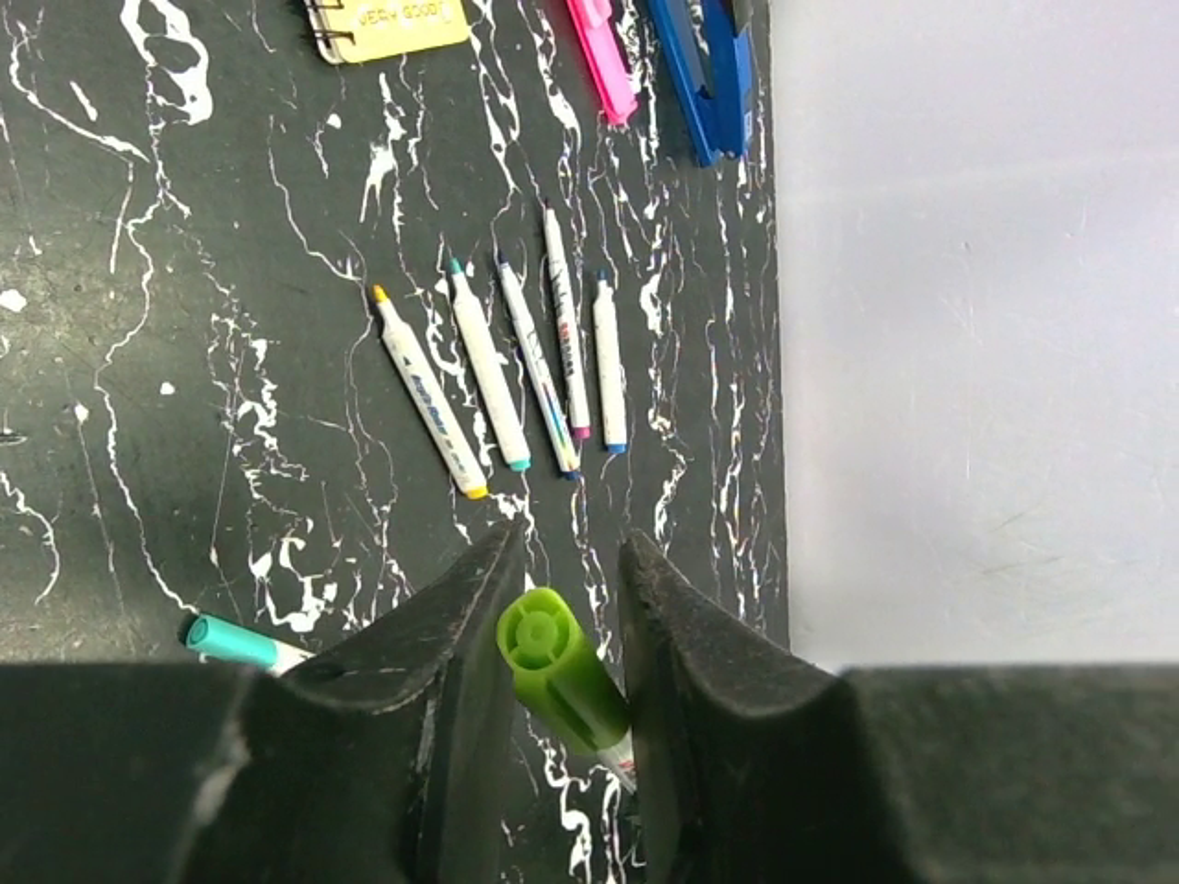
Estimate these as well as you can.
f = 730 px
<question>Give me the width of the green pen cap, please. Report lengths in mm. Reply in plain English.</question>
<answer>13 mm or so.</answer>
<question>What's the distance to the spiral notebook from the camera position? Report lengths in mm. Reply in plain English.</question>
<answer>Around 277 mm.</answer>
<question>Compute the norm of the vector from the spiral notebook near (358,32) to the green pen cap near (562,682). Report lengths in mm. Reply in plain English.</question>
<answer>Just about 271 mm.</answer>
